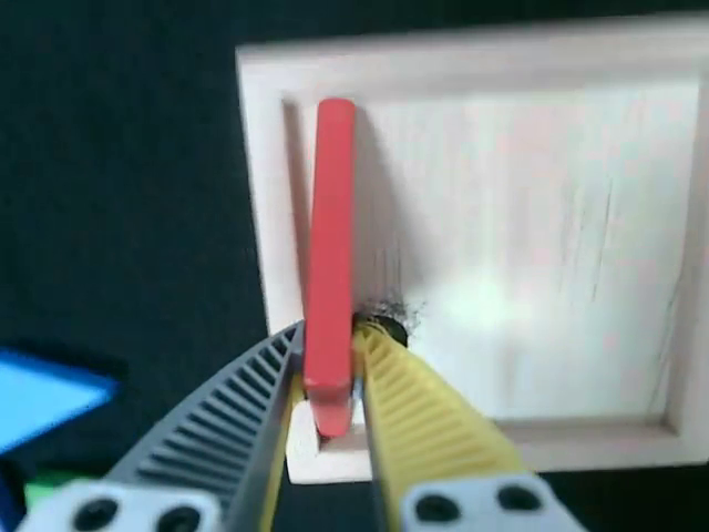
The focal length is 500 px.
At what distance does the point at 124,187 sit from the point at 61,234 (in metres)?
0.022

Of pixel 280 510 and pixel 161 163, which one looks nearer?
pixel 161 163

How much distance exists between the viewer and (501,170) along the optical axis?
4.64 inches

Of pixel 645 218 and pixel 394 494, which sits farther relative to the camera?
pixel 645 218

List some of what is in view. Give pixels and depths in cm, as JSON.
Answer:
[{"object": "wooden tray", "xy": [499, 67], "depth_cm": 11.1}]

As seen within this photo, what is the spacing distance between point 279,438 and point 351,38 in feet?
0.282

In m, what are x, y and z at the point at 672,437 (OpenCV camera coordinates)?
(0.092, 0.049, 0.140)

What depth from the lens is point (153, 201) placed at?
0.419 feet

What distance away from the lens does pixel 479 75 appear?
4.40 inches

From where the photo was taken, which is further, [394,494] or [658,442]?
[658,442]

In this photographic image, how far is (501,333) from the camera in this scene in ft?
0.429

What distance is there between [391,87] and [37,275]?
104 mm

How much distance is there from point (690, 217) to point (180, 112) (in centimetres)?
12.4

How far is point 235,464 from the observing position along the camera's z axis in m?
0.082

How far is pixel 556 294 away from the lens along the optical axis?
0.127 meters

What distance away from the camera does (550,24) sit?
4.27 inches

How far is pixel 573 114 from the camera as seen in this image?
0.373 feet

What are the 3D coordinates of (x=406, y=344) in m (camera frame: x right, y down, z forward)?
(0.017, 0.022, 0.134)
